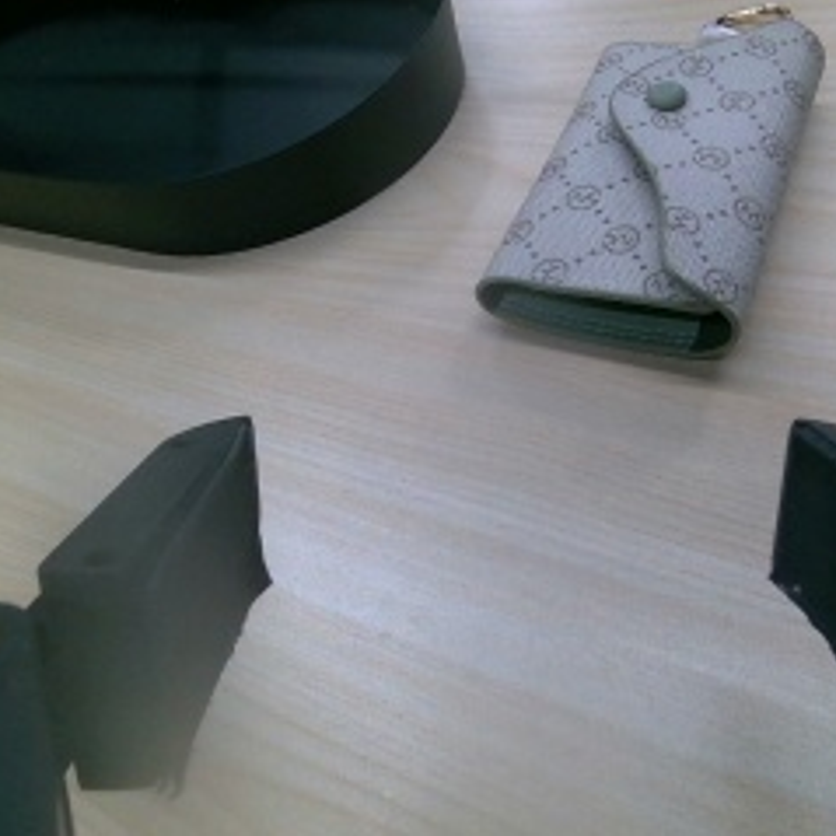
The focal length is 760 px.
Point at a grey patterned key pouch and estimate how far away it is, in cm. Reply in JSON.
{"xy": [624, 267], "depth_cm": 17.6}
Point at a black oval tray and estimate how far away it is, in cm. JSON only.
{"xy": [148, 124], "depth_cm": 29.9}
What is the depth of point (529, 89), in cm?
25.9
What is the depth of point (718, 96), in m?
0.195
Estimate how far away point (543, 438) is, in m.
0.178
